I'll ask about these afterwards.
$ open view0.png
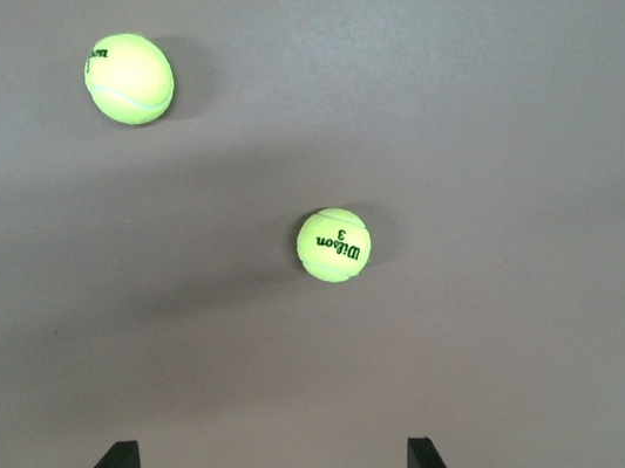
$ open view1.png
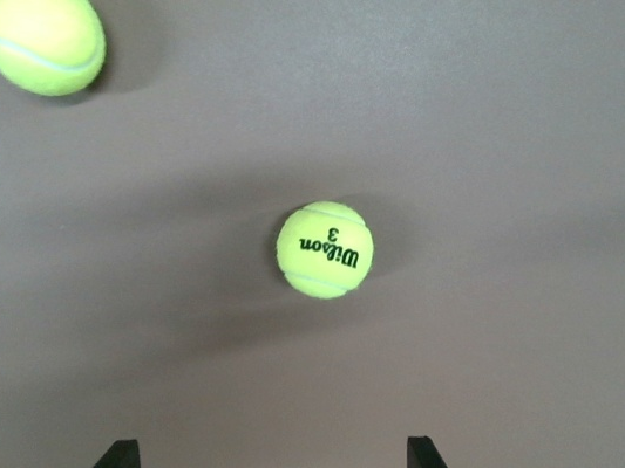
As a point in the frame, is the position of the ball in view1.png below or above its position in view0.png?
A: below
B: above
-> A
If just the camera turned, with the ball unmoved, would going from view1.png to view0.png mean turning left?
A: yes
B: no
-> B
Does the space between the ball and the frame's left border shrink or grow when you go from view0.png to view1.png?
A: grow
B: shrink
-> A
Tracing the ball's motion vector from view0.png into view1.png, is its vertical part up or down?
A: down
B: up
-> A
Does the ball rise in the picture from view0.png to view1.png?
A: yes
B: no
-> B
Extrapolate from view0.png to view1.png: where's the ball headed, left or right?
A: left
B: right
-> B
